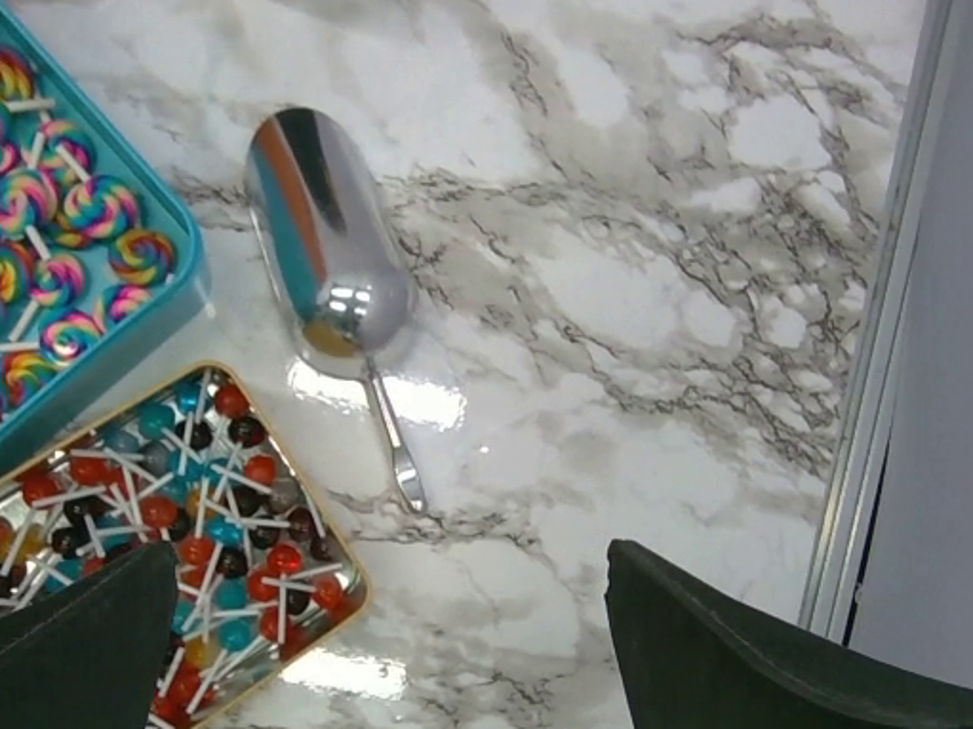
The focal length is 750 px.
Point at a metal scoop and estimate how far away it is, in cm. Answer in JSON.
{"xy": [339, 275], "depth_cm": 29.8}
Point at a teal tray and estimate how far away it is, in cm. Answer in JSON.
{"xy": [46, 413], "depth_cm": 28.0}
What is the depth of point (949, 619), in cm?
37.6
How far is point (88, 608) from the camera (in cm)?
11.0
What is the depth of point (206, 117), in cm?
32.1
